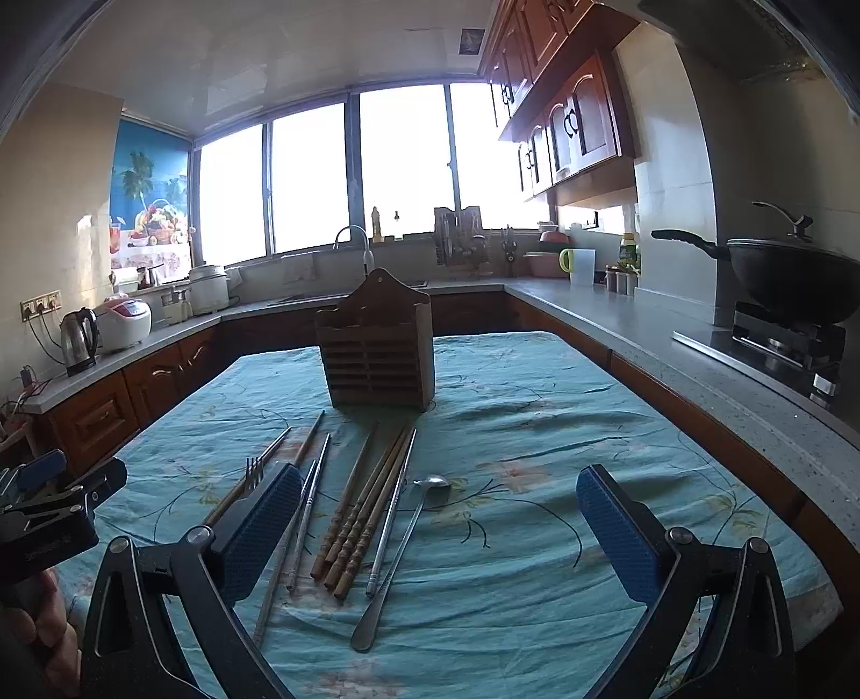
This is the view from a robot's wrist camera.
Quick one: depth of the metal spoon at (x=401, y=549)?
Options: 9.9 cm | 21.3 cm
21.3 cm
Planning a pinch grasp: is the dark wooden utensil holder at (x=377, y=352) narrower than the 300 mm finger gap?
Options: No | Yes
Yes
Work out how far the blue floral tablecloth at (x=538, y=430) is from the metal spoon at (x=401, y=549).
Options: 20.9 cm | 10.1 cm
20.9 cm
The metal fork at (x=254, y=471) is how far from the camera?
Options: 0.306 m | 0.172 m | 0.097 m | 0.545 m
0.306 m
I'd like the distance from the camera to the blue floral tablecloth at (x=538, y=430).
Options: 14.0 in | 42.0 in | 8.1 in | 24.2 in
14.0 in
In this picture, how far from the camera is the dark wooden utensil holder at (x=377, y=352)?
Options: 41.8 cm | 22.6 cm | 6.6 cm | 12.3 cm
41.8 cm
